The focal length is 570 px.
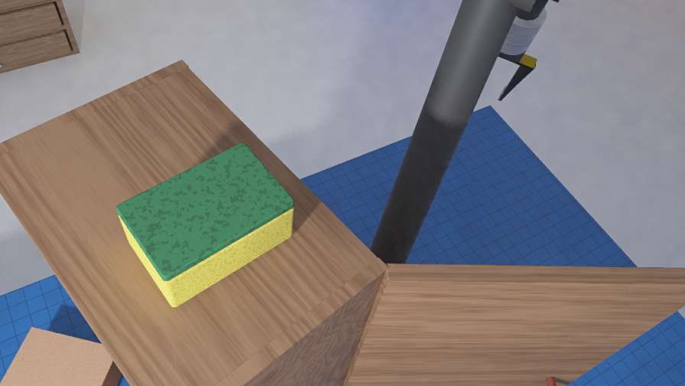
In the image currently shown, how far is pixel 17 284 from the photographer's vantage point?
1.535m

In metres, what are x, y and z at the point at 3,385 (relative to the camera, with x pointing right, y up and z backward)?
(-0.421, -0.239, -0.702)

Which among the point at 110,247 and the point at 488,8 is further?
the point at 488,8

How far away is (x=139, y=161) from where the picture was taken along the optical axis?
1.277 ft

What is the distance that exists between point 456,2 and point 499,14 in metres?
2.155

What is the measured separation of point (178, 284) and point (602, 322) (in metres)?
0.314

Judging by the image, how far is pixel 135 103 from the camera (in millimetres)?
418

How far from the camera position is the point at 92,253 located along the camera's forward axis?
34.6 cm

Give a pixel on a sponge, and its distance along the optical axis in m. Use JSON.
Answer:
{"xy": [207, 222], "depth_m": 0.321}

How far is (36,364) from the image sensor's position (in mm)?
721

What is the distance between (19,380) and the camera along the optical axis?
2.322ft

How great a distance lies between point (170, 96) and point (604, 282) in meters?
0.335

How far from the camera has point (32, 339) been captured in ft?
2.420

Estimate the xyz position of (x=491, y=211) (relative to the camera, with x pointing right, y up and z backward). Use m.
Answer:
(0.265, -0.033, -1.008)

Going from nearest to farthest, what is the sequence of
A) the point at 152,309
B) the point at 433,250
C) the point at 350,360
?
the point at 152,309 → the point at 350,360 → the point at 433,250

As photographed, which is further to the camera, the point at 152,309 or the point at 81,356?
the point at 81,356

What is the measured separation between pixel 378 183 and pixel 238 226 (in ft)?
2.317

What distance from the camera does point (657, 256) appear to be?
182.0 cm
